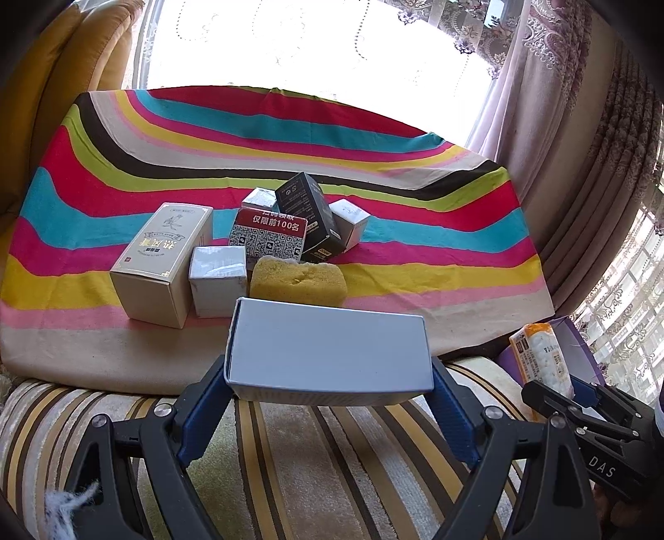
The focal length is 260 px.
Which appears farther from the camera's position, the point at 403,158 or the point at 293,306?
the point at 403,158

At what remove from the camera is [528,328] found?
14.7cm

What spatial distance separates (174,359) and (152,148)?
406 mm

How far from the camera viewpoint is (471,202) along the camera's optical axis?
1.558 ft

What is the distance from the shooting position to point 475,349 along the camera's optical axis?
0.773 feet

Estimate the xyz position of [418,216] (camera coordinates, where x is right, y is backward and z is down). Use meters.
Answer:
(0.161, -0.422, -0.125)

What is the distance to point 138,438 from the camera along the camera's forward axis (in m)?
0.053

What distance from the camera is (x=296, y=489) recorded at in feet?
0.293

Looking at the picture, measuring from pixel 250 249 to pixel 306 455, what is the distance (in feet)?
0.471

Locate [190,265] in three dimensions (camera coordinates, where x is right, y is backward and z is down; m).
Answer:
(-0.092, -0.154, -0.015)

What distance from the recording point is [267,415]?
0.442 feet

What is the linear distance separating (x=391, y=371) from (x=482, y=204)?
52.9 cm

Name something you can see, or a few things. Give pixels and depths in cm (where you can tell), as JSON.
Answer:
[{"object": "black box", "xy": [309, 216]}, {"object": "rainbow-striped cloth", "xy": [290, 133], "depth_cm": 51.7}, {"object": "plain white box", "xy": [327, 344], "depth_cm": 9.4}, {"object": "red QR-code box", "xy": [268, 239], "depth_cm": 18.5}, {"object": "yellow sponge", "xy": [297, 280], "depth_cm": 16.2}, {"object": "cream carton", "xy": [161, 262], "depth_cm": 13.9}]

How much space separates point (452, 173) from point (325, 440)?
1.926ft

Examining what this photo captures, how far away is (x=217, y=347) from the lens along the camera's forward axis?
0.164 metres

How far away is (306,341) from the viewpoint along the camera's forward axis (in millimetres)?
94

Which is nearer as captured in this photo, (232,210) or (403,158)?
(232,210)

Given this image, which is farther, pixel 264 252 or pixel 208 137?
pixel 208 137
